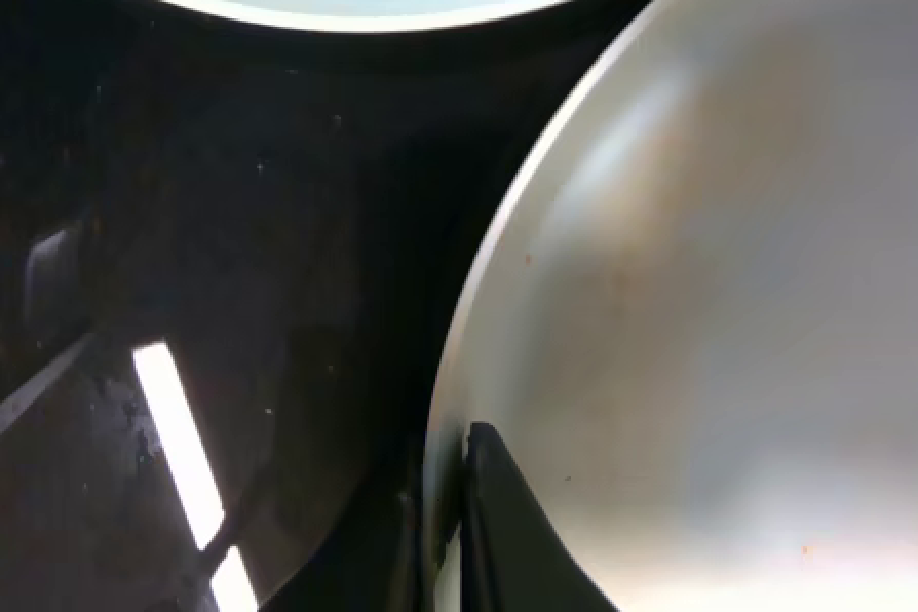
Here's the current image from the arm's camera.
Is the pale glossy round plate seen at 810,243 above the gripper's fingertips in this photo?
Yes.
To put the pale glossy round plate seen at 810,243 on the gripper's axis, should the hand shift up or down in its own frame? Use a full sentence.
To aim directly at the pale glossy round plate seen at 810,243, the end effector must shift, in its own frame, up.
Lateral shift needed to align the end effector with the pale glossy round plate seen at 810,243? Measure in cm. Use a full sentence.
The side offset from the fingertips to the pale glossy round plate seen at 810,243 works out to 6.4 centimetres right.
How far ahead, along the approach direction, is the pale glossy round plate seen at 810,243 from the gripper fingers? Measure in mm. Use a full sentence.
Moving straight along its axis, the tool tip reaches the level of the pale glossy round plate seen at 810,243 after 31 millimetres.
